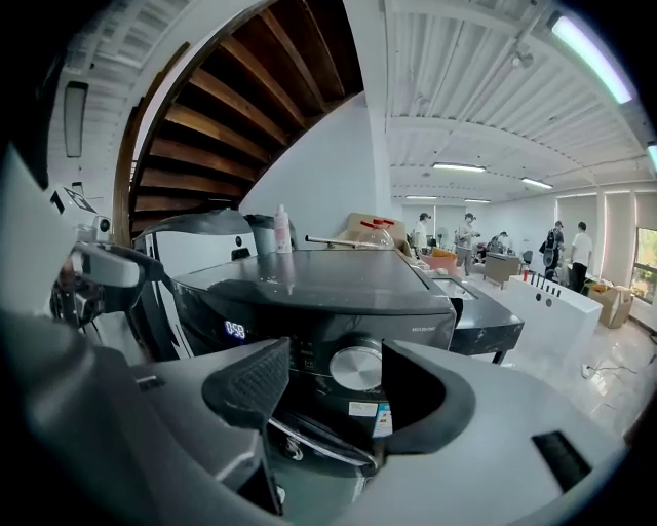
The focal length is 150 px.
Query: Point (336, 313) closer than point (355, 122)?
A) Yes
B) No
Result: A
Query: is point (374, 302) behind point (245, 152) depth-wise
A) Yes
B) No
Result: B
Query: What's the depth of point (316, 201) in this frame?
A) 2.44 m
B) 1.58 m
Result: B
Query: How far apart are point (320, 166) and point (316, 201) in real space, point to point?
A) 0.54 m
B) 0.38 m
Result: B
